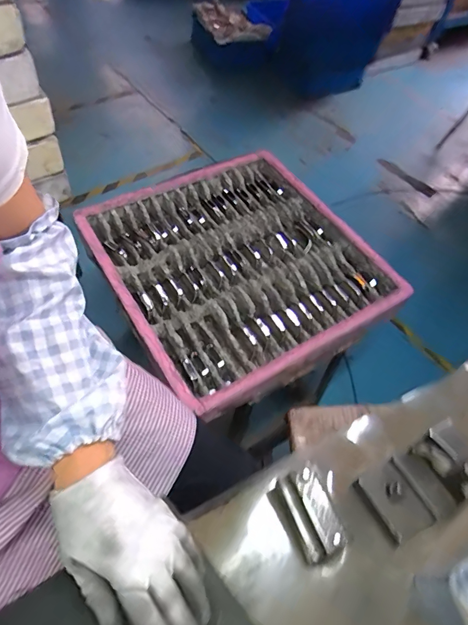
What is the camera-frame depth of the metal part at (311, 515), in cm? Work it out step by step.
Edges: (293, 471), (331, 559)
True size across the line of sight ~ 8.5 cm
Size in the image = sqrt((331 - 293)**2 + (559 - 471)**2) = 96 px
Focal length ~ 410 px
Distance from the camera = focal length * true size / size in the image = 410 * 8.5 / 96 = 36.3 cm
